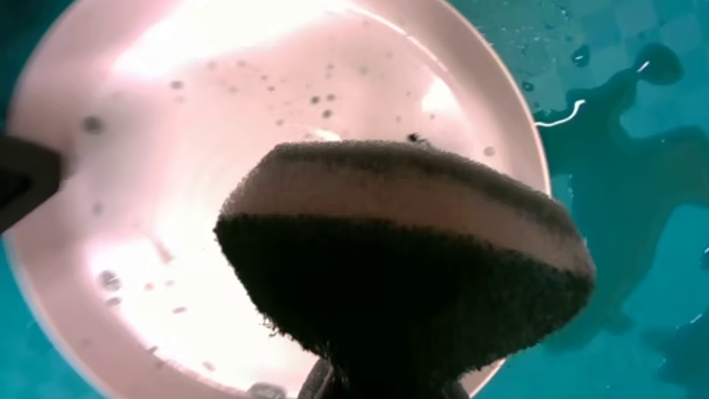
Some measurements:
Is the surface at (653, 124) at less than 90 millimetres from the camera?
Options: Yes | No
No
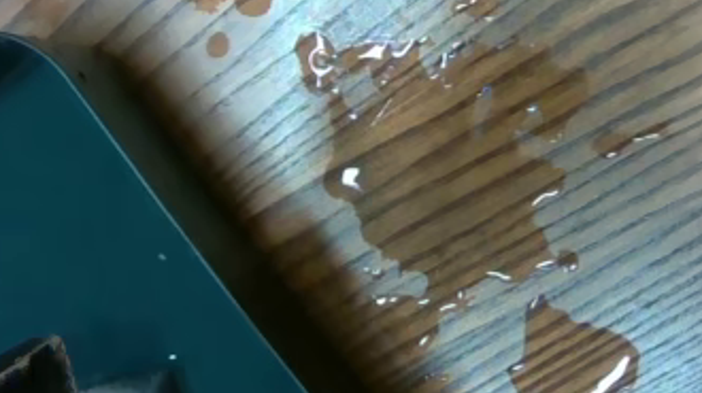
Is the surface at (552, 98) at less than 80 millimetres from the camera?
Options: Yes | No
No
